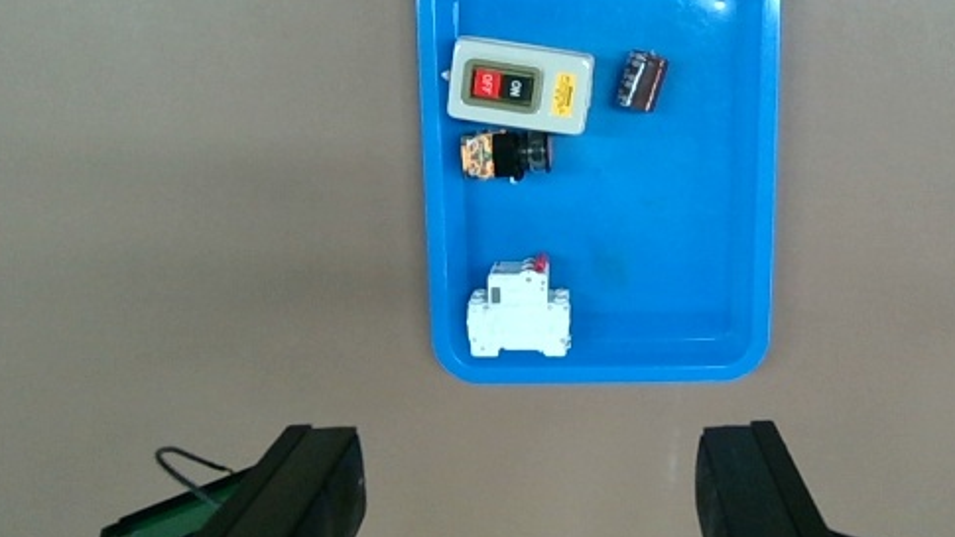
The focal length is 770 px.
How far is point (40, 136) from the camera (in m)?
0.600
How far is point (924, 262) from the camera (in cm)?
61.5
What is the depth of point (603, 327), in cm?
62.5
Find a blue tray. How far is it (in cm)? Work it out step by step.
Pixel: (648, 217)
Endpoints: (424, 165), (774, 165)
Apparent size = 774 - 424 = 350 px
Actual size ≈ 26.2 cm
Depth = focal length * actual size / apparent size = 770 * 26.2 / 350 = 57.6 cm
